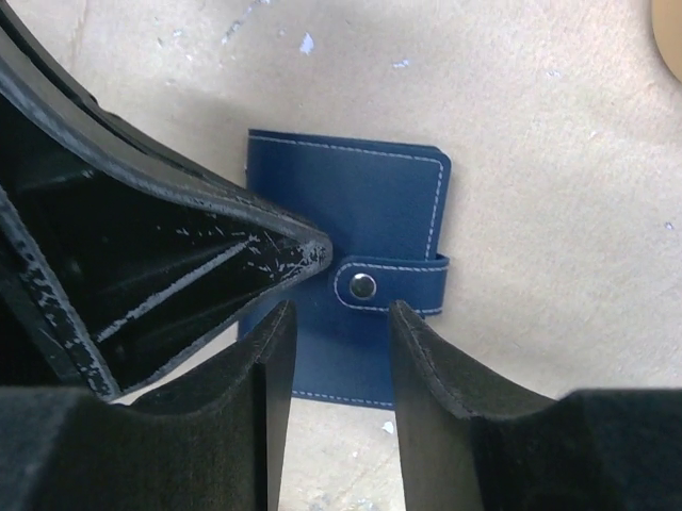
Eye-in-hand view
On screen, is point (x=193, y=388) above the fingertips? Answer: No
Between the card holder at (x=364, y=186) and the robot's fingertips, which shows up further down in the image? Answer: The robot's fingertips
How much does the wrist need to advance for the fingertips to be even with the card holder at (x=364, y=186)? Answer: About 1.8 inches
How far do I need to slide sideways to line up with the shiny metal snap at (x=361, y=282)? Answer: 0.3 inches to the right
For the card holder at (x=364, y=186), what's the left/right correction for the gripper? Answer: 0.3 inches to the right
